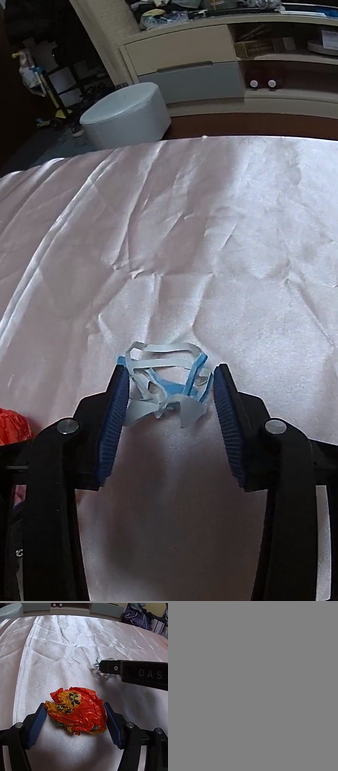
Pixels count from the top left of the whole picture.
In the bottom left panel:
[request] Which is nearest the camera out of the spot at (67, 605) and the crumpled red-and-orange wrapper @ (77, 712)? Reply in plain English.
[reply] The nearer one is the crumpled red-and-orange wrapper @ (77, 712).
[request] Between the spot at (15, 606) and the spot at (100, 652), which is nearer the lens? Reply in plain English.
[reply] The spot at (100, 652) sits closer.
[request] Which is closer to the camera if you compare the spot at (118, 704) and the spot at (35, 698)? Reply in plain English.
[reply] Looks like the spot at (35, 698).
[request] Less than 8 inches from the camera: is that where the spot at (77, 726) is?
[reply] Yes
